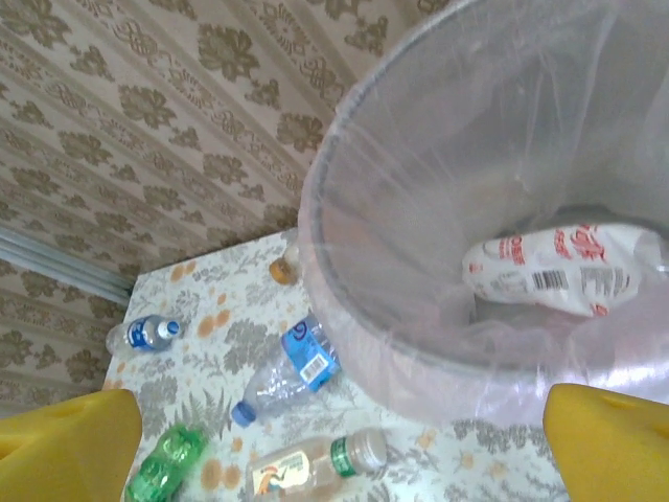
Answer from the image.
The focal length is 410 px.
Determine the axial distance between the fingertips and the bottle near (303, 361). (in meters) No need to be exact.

0.34

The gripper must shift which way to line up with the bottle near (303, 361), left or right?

left

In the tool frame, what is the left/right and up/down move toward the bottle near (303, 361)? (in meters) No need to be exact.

left by 0.04 and down by 0.27

